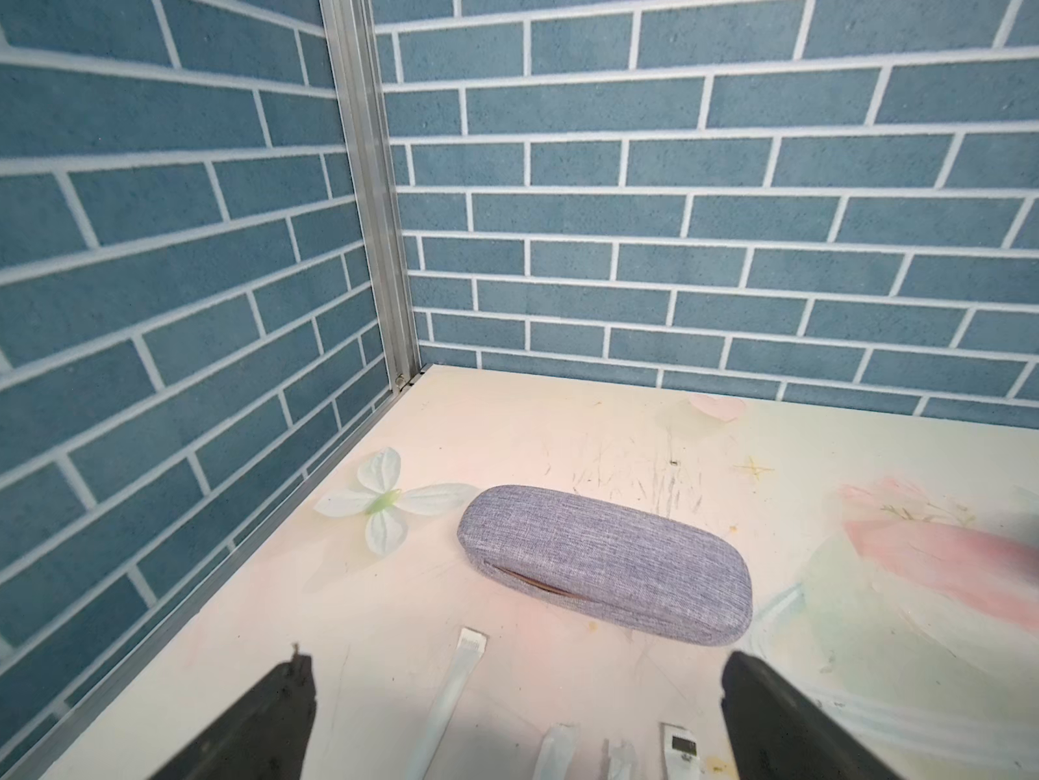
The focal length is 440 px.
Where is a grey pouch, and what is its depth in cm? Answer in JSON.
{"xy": [610, 561], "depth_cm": 22.9}
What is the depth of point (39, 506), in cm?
22.8
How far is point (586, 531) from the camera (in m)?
0.24
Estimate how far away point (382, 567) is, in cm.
27.2
